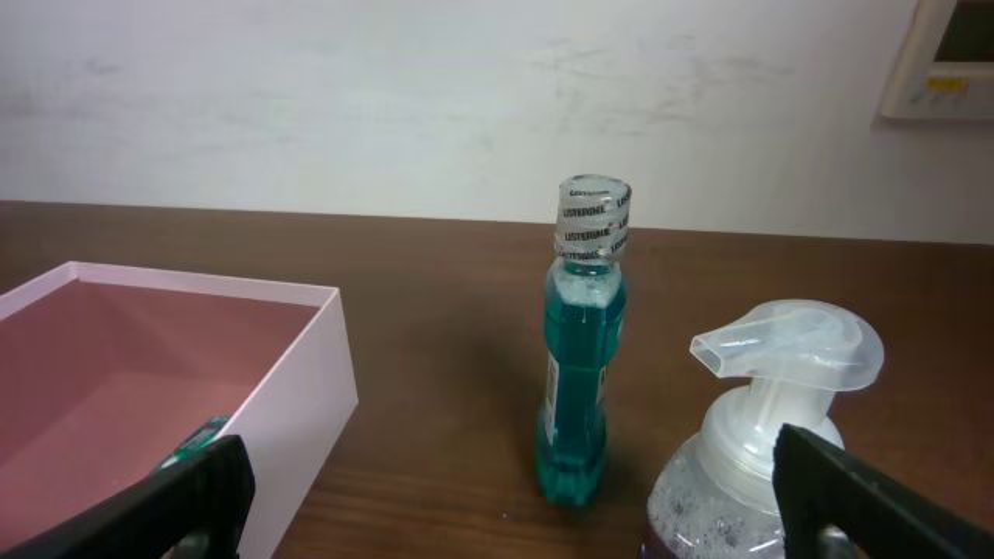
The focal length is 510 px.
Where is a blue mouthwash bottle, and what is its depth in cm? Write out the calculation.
Location: (584, 280)
Endpoints: (545, 338), (617, 342)
Size in pixels = √((617 − 545)² + (342 − 338)²) = 72 px
True size ≈ 3.2 cm
Distance = focal length × true size / size in pixels = 510 × 3.2 / 72 = 22.7 cm
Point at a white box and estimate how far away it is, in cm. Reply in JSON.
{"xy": [146, 350], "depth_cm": 36.0}
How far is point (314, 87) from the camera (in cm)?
56.8
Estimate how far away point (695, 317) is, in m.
0.45
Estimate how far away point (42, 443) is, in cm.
31.7
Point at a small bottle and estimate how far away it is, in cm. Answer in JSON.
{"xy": [799, 343], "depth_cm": 13.9}
